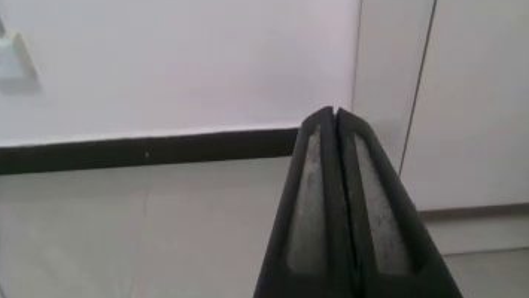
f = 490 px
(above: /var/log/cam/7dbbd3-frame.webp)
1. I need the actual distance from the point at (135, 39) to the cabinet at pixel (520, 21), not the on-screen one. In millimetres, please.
roughly 591 millimetres
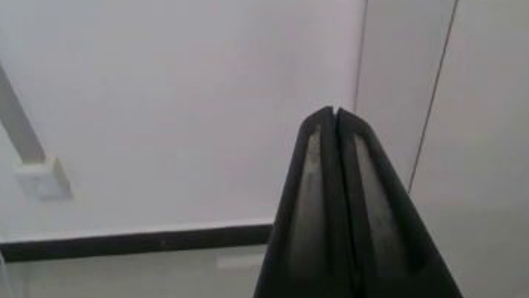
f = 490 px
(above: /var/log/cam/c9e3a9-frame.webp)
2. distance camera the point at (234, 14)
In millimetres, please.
roughly 761 millimetres
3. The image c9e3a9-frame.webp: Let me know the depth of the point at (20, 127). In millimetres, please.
roughly 869 millimetres
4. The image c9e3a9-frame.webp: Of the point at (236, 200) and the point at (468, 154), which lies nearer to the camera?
the point at (468, 154)
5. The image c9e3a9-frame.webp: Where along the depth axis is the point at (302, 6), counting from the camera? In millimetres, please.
roughly 756 millimetres
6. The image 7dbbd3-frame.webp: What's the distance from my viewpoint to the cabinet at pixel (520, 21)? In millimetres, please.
roughly 524 millimetres
